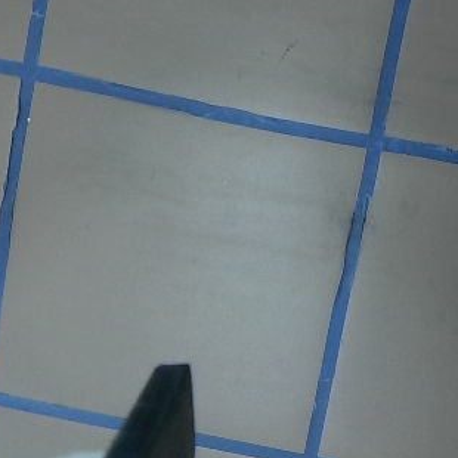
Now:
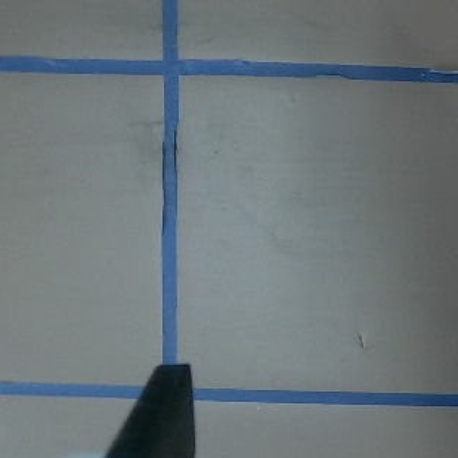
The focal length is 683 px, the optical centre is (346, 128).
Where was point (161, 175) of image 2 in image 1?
[344, 244]
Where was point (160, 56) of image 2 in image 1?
[367, 130]
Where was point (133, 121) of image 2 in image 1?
[328, 188]
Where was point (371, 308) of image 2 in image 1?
out of view
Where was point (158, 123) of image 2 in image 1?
[352, 194]
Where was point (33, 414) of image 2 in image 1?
out of view
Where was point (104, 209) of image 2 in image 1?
[281, 268]
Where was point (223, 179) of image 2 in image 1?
[404, 259]
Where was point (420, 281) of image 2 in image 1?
out of view
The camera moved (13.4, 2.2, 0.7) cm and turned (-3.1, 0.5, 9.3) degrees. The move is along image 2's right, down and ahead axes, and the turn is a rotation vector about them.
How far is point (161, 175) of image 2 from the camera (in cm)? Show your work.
Match in image 1: (344, 244)
Lens distortion: small
With the camera's turn undone = (344, 244) rotated by (3.1, -0.5, -9.3) degrees = (354, 206)
Parallax in x = 354 - 161 = 193 px
Pixels from centre = 354 - 346 = 8 px
Depth = (focal length × move right - pixels from centre × move ahead) / parallax = (683 × 13.4 - 8 × 0.7) / 193 = (9152.2 - 5.6) / 193 = 9146.6 / 193 = 47.4 cm
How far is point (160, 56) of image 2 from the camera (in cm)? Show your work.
Match in image 1: (367, 130)
Lens distortion: small
With the camera's turn undone = (367, 130) rotated by (3.1, -0.5, -9.3) degrees = (358, 90)
Parallax in x = 358 - 160 = 198 px
Pixels from centre = 358 - 346 = 12 px
Depth = (focal length × move right - pixels from centre × move ahead) / parallax = (683 × 13.4 - 12 × 0.7) / 198 = (9152.2 - 8.4) / 198 = 9143.8 / 198 = 46.2 cm
